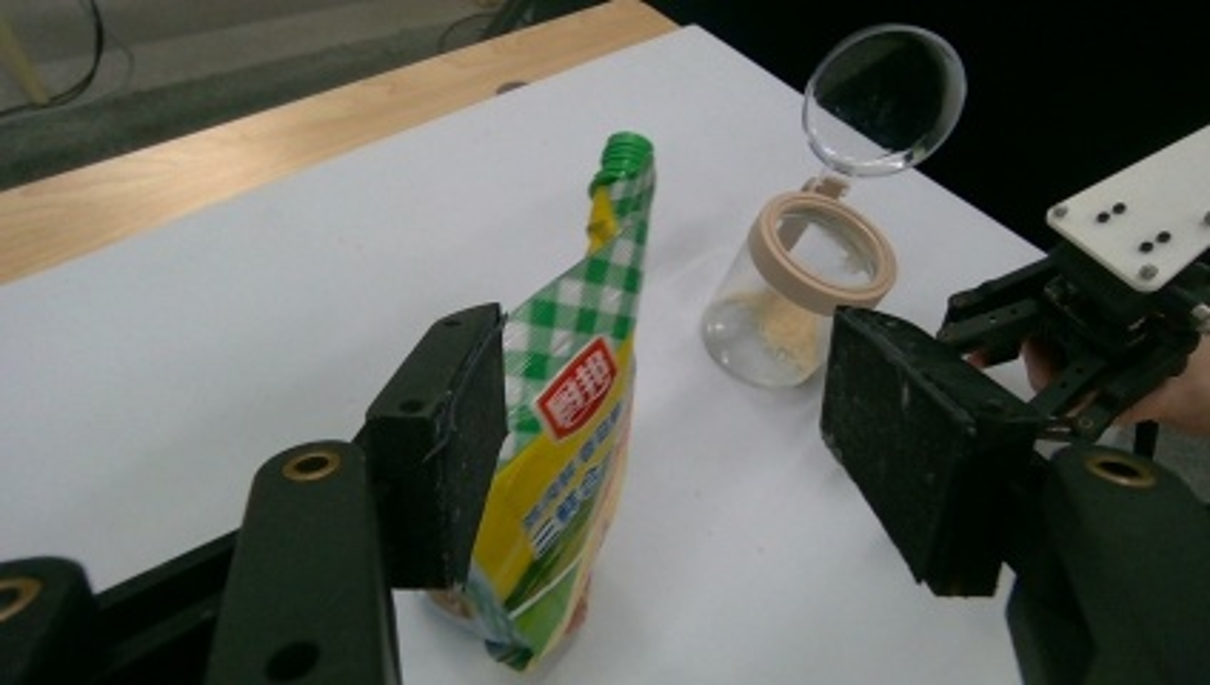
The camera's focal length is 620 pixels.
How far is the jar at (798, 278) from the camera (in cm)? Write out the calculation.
True span ~ 11.8 cm
Endpoints: (721, 365), (858, 212)
Span in the image = sqrt((858 - 721)**2 + (365 - 212)**2) = 205 px
Distance = focal length * true span / span in the image = 620 * 11.8 / 205 = 35.7 cm
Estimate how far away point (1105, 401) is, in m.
0.277
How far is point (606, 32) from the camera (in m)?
0.632
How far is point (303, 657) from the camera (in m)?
0.048
